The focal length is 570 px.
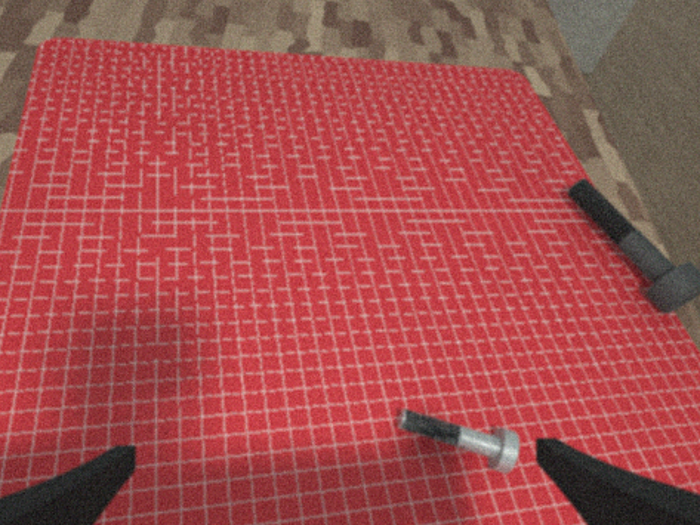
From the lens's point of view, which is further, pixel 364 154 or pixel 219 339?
pixel 364 154

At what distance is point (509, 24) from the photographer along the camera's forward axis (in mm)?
543

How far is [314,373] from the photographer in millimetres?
269

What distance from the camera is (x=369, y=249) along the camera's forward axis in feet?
1.070

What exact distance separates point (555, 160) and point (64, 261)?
333 mm

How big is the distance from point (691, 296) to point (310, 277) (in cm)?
22.1

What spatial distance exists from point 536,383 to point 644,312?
0.098 meters

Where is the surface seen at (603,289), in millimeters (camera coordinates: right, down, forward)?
(152, 16, 346)

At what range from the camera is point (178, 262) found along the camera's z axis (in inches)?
11.50

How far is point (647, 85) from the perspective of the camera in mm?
2488

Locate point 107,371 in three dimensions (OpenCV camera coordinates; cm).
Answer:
(-10.8, 4.9, 24.7)

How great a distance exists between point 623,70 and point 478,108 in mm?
2469

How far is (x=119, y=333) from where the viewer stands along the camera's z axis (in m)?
0.260

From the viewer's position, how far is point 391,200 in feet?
1.167

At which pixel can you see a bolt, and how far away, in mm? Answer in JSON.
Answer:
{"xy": [466, 439], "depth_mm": 250}

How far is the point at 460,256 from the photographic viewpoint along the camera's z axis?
33.8 centimetres
